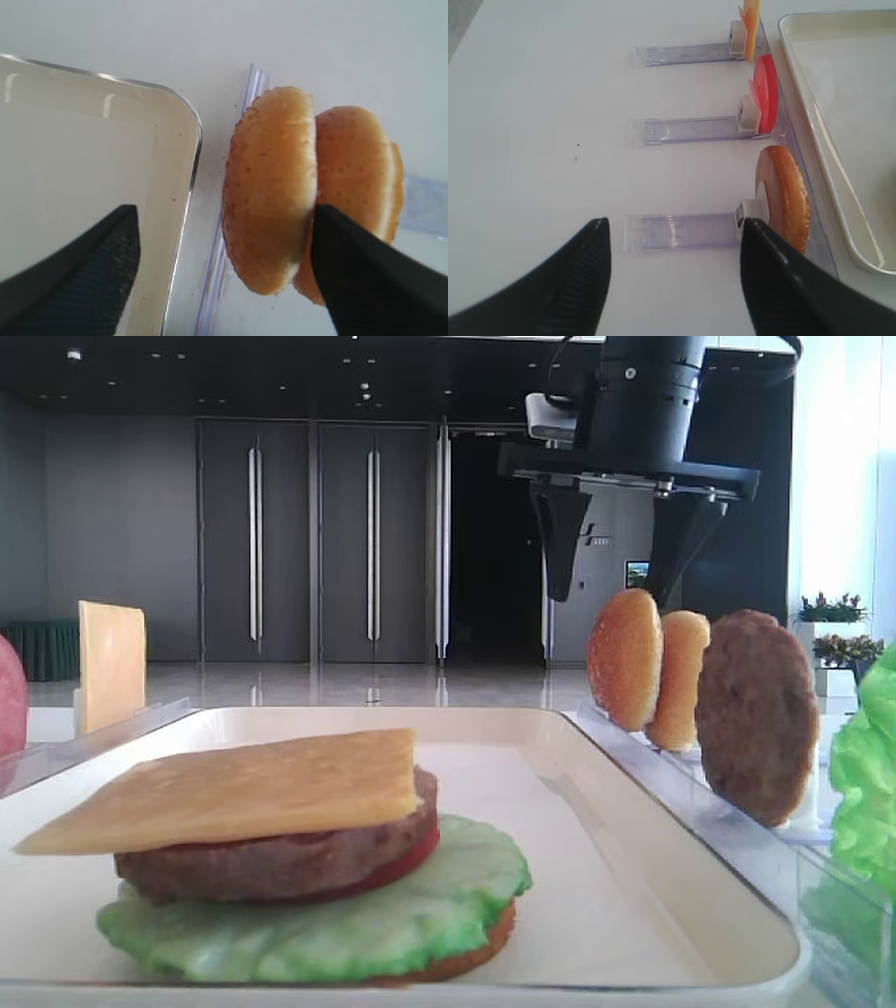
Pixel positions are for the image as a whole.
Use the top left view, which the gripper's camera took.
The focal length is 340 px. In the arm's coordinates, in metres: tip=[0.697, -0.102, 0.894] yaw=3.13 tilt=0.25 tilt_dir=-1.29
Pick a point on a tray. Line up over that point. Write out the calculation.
Tray: pixel (84, 151)
Going straight down, the gripper lands at: (226, 219)
Gap right in the image: about -0.098 m
Gap up in the image: about 0.014 m
Image right, in the arm's axes = (cos(yaw), sin(yaw)) = (cos(3.13), sin(3.13)) = (-1.000, 0.012)
Image up, in the arm's axes = (-sin(yaw), cos(yaw)) = (-0.012, -1.000)
Move = gap right * image right + gap up * image up = -0.098 * (-1.000, 0.012) + 0.014 * (-0.012, -1.000) = (0.098, -0.015) m
Goal = tip + move = (0.697, -0.102) + (0.098, -0.015) = (0.795, -0.117) m
Length of the move = sqrt(0.098^2 + (-0.015)^2) = 0.099 m
Lined up before the move (within 0.02 m)? 0.099 >= 0.02, so no
